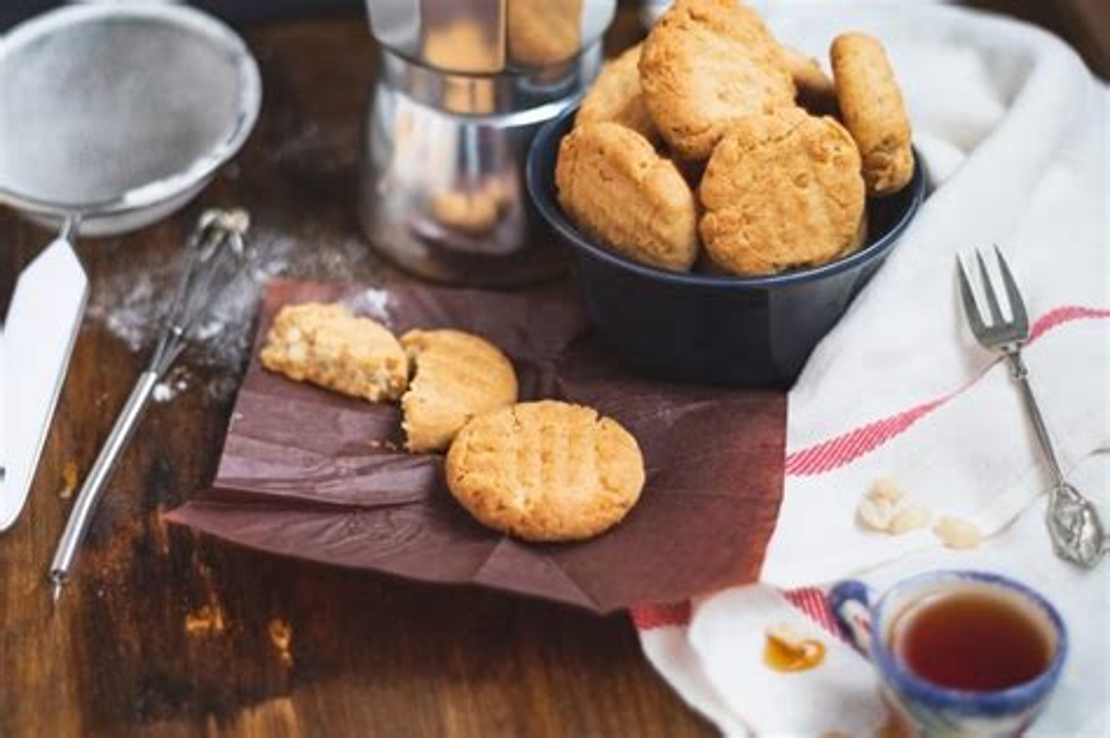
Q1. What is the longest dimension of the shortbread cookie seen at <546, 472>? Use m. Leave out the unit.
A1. 0.066

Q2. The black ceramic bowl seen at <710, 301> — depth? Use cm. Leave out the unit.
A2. 88.3

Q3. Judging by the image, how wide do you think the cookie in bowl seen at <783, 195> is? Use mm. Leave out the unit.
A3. 63

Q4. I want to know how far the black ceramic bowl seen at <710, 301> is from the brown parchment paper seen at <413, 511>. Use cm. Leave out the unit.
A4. 12.8

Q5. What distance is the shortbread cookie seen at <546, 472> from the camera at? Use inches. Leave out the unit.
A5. 33.4

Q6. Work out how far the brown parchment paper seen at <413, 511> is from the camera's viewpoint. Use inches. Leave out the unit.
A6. 34.1

